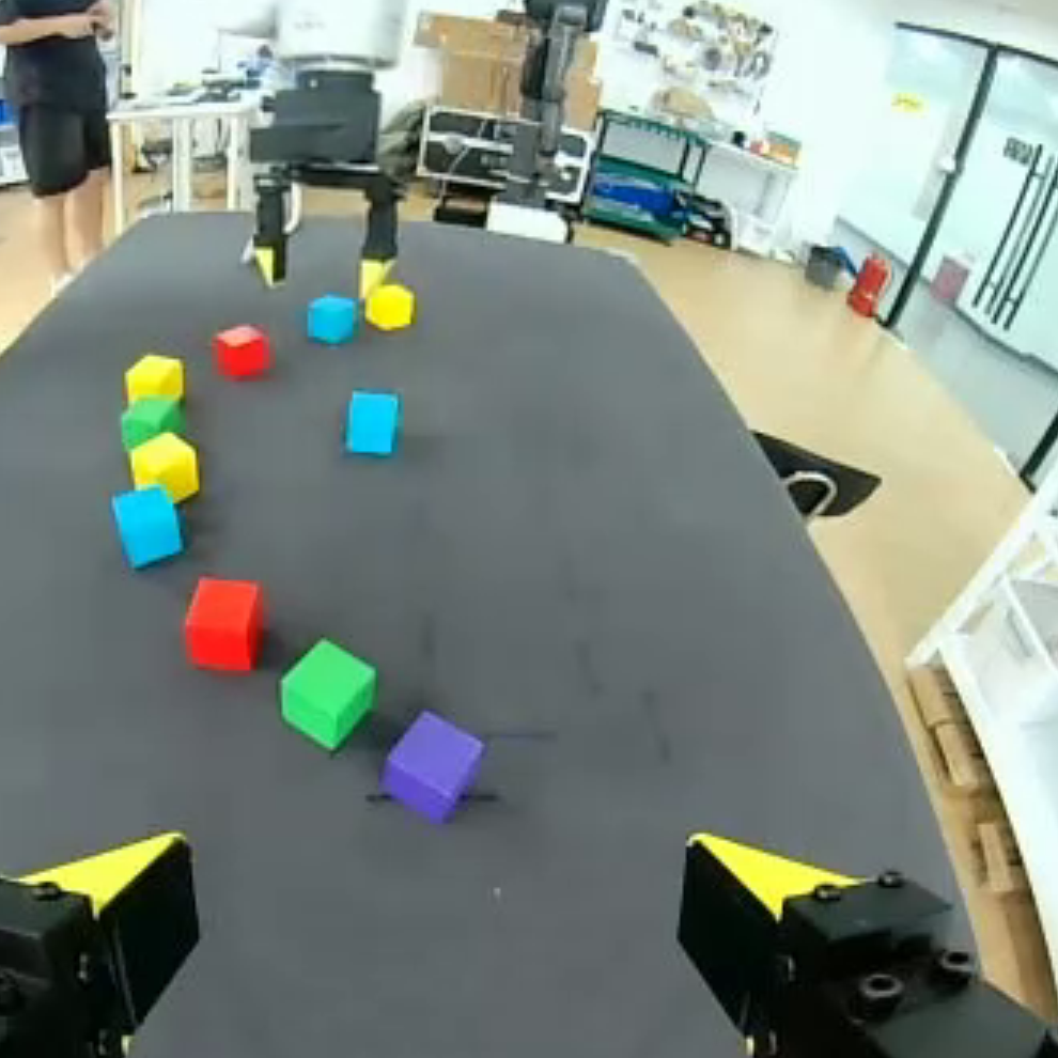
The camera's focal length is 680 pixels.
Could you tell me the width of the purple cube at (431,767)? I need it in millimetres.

33 millimetres wide.

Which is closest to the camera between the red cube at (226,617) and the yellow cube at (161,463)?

The nearer one is the red cube.

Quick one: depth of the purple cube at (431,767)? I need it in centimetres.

26.3 centimetres, roughly.

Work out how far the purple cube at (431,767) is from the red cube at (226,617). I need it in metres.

Somewhere around 0.117 metres.

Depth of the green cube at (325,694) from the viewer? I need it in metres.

Estimated at 0.277 metres.

